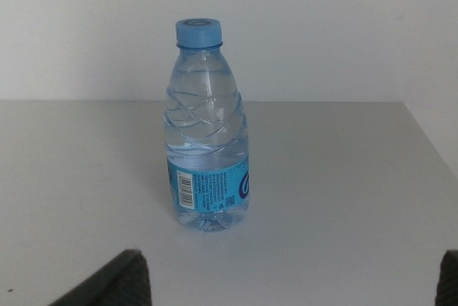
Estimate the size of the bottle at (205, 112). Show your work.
Physical size ≈ 16.6 cm
Endpoints: (203, 19), (208, 230)
Size in the image = sqrt((208 - 203)^2 + (230 - 19)^2) = 211 px
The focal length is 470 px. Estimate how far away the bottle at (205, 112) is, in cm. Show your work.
Distance from the camera = focal length * physical size / size in the image = 470 * 16.6 / 211 = 37.0 cm
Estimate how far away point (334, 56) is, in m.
0.642
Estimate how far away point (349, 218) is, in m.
0.435
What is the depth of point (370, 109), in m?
0.654
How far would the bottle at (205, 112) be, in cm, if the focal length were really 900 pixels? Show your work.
Distance from the camera = focal length * physical size / size in the image = 900 * 16.6 / 211 = 70.8 cm
